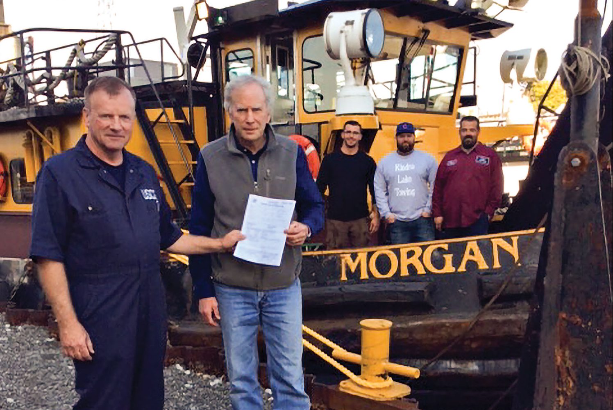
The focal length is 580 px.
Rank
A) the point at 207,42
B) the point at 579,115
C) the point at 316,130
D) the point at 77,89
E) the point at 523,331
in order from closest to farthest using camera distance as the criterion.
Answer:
the point at 579,115
the point at 523,331
the point at 316,130
the point at 207,42
the point at 77,89

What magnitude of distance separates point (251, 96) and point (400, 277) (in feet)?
5.37

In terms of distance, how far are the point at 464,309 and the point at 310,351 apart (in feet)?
3.47

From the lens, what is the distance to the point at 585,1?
1.59 meters

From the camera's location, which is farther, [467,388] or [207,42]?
[207,42]

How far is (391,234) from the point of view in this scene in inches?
177

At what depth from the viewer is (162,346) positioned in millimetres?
2465

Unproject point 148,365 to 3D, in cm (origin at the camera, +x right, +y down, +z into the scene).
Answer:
(-66, 67, 242)

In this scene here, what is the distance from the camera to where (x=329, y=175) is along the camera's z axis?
4516 mm

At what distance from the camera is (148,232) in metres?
2.36

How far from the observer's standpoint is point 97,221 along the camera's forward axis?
2.22m

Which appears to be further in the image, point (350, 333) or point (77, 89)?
point (77, 89)

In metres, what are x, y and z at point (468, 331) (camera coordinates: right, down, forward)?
(0.83, 0.65, 2.98)

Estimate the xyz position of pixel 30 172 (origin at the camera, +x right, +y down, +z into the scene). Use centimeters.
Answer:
(-304, -35, 643)

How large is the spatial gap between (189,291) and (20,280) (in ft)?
10.7

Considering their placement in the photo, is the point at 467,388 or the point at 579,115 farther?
the point at 467,388

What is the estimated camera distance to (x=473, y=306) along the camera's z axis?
11.0ft

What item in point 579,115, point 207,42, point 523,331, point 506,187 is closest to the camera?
point 579,115

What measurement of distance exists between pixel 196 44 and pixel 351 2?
208 centimetres

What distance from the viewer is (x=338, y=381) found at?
3684mm

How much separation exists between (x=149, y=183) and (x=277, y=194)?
547 mm

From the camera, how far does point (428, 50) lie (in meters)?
5.79

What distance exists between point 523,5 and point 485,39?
2.03ft
